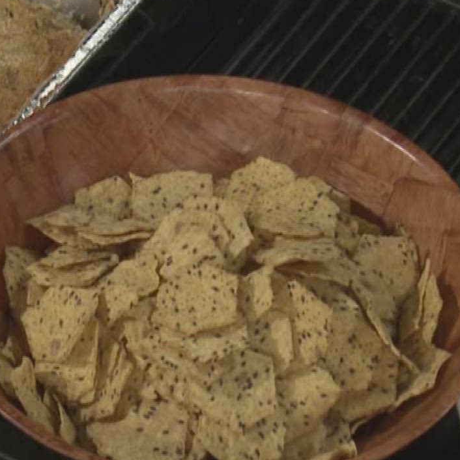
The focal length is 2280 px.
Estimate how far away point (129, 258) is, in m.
1.257
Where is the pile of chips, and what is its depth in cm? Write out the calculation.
Location: (215, 319)
Edges: (12, 322), (436, 319)
Size in the image = √((436 − 12)² + (322 − 319)²) = 424 px
Real size ≈ 22.7 cm
Distance = focal length × real size ÷ size in the image = 2280 × 22.7 ÷ 424 = 122.1 cm
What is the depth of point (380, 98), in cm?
142.4
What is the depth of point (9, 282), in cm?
126.9
